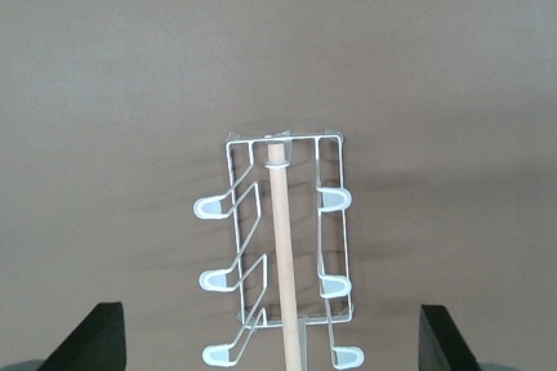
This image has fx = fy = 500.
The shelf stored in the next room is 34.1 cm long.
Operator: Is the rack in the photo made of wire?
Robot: Yes, it is
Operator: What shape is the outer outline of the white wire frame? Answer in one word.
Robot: Rectangular
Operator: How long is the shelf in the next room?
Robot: 34.1 cm
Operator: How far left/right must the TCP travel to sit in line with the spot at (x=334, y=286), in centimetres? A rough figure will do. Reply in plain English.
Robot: Just about 4 cm right.
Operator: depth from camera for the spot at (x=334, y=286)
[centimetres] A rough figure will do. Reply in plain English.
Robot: That's 44 cm.
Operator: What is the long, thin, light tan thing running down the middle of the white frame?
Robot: A wooden rod
